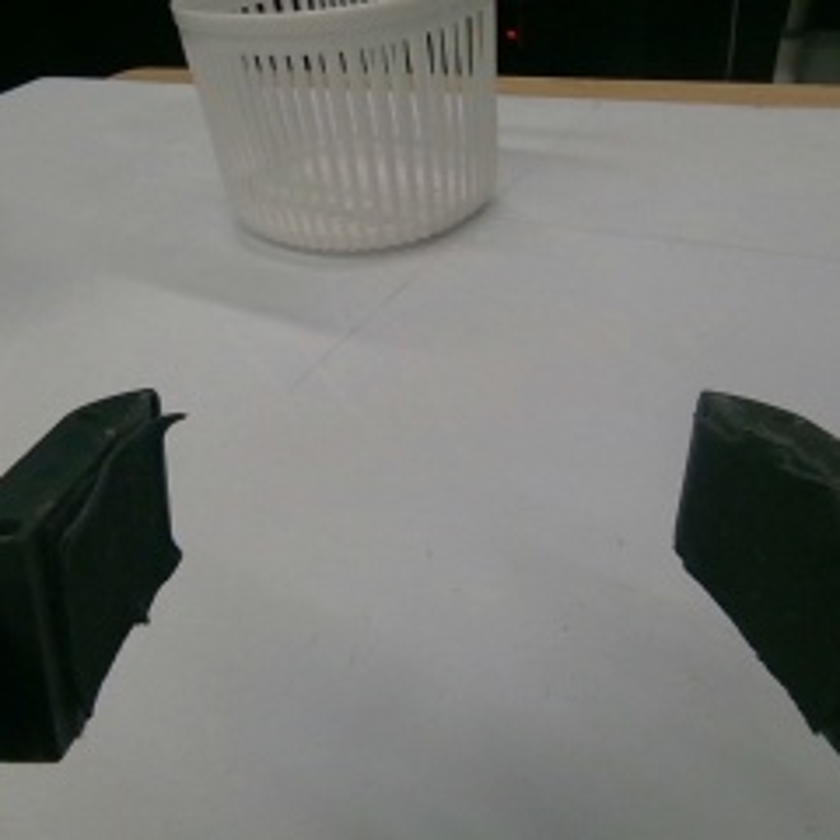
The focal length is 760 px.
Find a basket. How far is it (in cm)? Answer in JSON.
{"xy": [344, 82], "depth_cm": 27.3}
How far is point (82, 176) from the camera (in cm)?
44.4
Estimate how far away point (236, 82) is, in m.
0.284
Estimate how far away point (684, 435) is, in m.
0.206
